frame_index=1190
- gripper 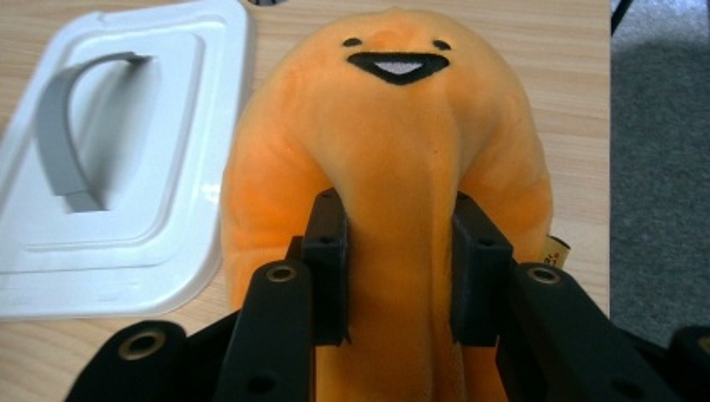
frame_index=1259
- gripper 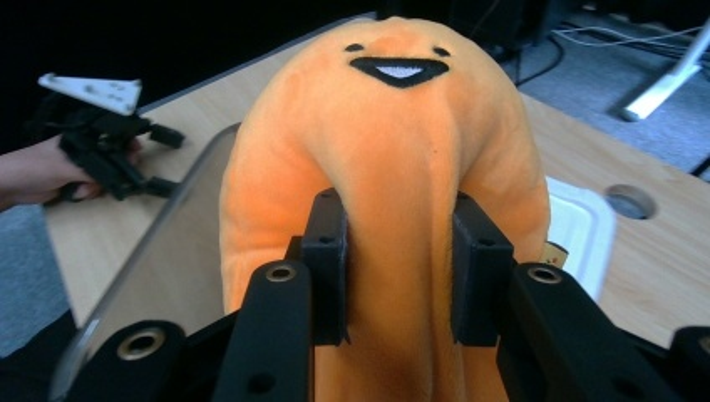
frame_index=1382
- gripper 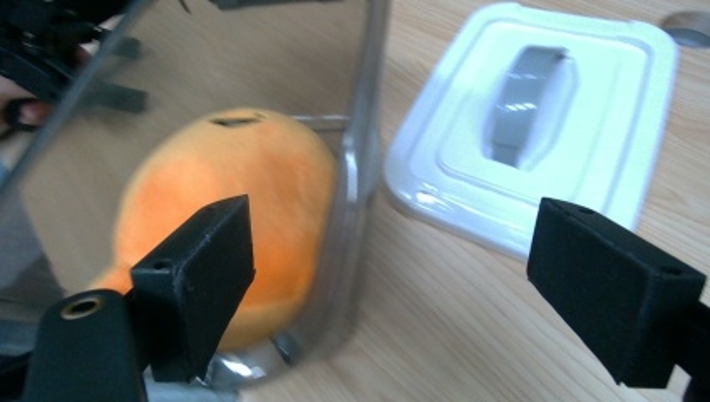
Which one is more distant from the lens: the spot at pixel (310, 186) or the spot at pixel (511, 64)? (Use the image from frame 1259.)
The spot at pixel (511, 64) is farther.
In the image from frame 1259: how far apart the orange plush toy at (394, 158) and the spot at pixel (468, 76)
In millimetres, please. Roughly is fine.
Best guess: 40 millimetres.
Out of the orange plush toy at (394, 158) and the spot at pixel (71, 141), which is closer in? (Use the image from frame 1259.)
Should be the orange plush toy at (394, 158).
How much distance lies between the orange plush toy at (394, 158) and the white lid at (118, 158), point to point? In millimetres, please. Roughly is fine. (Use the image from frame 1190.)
~216 millimetres
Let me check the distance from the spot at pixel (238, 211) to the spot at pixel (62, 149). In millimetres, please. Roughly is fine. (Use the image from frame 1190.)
Close to 152 millimetres.
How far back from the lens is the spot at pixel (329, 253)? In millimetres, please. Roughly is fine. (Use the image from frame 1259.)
Estimated at 76 millimetres.
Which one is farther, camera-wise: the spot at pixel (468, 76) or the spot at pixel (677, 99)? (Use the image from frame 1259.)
It would be the spot at pixel (677, 99).
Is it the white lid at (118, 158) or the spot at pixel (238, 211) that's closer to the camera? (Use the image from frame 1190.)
The spot at pixel (238, 211) is in front.
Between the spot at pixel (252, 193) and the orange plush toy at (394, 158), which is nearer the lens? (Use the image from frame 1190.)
Closer: the orange plush toy at (394, 158)
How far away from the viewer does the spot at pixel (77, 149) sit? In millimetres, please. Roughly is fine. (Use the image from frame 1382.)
Its depth is about 202 millimetres.
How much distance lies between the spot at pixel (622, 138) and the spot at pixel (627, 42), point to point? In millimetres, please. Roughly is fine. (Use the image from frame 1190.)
Straight line: 299 millimetres.
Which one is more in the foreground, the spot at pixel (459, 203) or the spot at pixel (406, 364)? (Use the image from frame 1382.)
The spot at pixel (406, 364) is in front.
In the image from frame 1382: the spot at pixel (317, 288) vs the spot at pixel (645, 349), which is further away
The farther one is the spot at pixel (317, 288).
